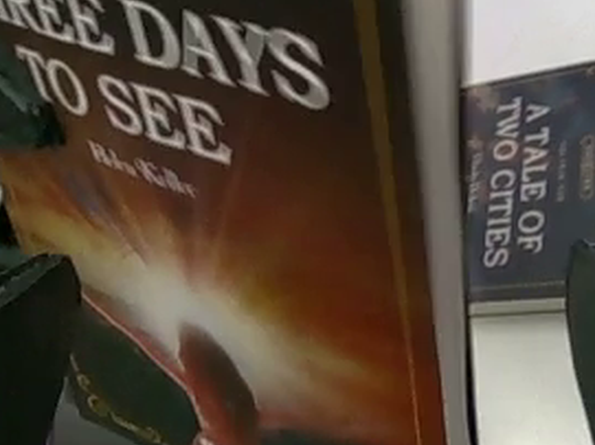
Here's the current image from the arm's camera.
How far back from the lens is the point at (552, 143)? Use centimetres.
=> The camera is 47.4 cm from the point at (552, 143).
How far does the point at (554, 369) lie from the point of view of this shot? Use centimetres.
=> Estimated at 44.4 cm.
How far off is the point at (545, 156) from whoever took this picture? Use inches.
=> Maybe 18.6 in.
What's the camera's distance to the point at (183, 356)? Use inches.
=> 8.7 in from the camera.
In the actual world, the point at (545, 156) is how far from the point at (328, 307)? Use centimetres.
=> Close to 33.4 cm.
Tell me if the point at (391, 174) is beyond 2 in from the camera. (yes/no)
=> Yes
